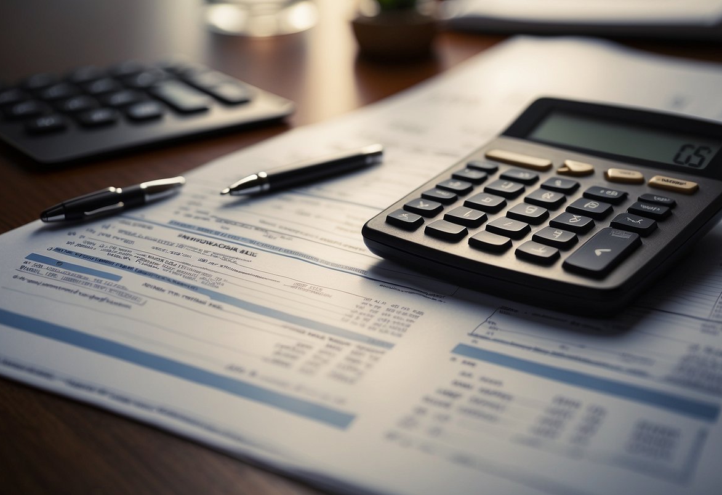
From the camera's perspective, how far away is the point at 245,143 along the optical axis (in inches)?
22.2

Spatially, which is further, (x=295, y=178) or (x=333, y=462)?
(x=295, y=178)

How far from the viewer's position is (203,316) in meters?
0.33

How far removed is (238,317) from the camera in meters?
0.33

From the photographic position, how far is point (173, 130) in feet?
1.82

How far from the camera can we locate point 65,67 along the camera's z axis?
0.76 meters

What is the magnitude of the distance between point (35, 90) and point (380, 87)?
1.01 ft

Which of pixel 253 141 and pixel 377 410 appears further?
pixel 253 141

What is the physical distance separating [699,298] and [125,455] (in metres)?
0.26

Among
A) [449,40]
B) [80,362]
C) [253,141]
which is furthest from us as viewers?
[449,40]

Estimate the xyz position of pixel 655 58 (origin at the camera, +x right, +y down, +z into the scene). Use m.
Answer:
(0.30, -0.19, 0.73)

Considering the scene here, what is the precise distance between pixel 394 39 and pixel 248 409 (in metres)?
0.57

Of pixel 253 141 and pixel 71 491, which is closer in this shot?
pixel 71 491

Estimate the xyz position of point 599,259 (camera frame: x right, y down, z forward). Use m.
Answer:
(0.11, 0.01, 0.32)

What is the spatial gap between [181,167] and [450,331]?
0.28 meters

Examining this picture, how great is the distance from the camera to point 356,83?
71 cm

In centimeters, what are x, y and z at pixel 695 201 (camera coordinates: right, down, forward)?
(17, -2, 37)

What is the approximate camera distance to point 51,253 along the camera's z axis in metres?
0.39

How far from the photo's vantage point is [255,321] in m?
0.33

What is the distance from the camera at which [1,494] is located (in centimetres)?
25

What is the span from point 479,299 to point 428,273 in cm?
3

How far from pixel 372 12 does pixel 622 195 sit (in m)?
0.48

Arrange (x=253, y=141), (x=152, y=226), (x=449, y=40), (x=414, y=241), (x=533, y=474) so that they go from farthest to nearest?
1. (x=449, y=40)
2. (x=253, y=141)
3. (x=152, y=226)
4. (x=414, y=241)
5. (x=533, y=474)
